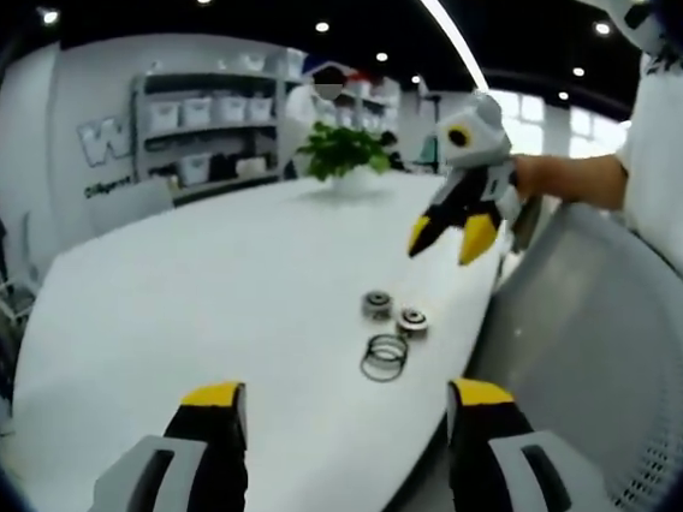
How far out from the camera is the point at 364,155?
86.3 cm

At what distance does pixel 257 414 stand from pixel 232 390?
13.0 centimetres

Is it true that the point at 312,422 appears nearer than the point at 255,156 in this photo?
Yes

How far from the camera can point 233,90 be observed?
216.8 cm

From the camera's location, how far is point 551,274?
0.238 m

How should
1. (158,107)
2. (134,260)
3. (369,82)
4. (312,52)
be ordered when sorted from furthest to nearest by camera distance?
1. (369,82)
2. (312,52)
3. (158,107)
4. (134,260)

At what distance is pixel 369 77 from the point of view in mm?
3459

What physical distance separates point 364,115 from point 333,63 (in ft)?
3.292

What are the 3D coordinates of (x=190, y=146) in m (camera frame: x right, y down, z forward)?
(-1.544, -1.148, 2.126)

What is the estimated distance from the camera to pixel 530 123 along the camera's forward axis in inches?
130.25

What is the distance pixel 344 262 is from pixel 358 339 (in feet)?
0.648

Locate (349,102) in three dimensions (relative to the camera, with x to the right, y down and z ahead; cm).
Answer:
(11.5, -223.3, 324.6)

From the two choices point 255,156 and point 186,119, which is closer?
point 186,119

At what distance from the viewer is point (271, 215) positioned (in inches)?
29.40

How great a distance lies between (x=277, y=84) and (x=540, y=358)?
9.200 ft

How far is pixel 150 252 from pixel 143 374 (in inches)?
16.80

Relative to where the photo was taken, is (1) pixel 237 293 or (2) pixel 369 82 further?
(2) pixel 369 82

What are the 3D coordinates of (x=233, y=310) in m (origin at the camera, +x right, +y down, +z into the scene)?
(-0.148, 0.074, 0.324)

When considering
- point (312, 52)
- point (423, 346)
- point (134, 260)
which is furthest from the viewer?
point (312, 52)

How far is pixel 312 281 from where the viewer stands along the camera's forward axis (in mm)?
396

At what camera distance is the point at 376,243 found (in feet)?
1.760

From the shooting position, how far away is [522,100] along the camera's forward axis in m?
3.246

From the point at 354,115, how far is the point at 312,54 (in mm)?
1139
